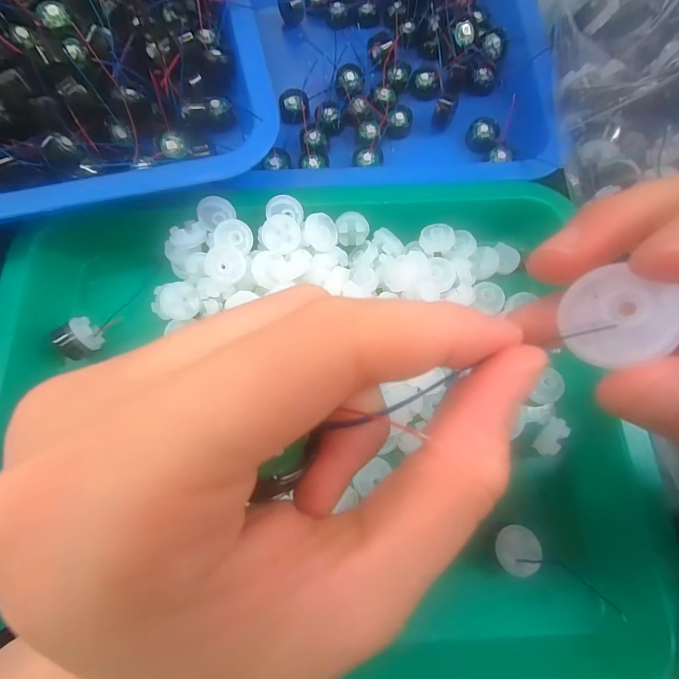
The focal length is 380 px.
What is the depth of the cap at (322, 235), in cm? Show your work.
Opposite edges: (320, 212), (320, 252)
Physical size ≈ 2.3 cm
Size in the image = 252 − 212 = 40 px
Depth = focal length × physical size / size in the image = 380 × 2.3 / 40 = 21.8 cm
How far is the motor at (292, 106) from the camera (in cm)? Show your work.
Opposite edges: (293, 88), (293, 125)
Physical size ≈ 2.6 cm
Size in the image = 125 − 88 = 37 px
Depth = focal length × physical size / size in the image = 380 × 2.6 / 37 = 26.7 cm
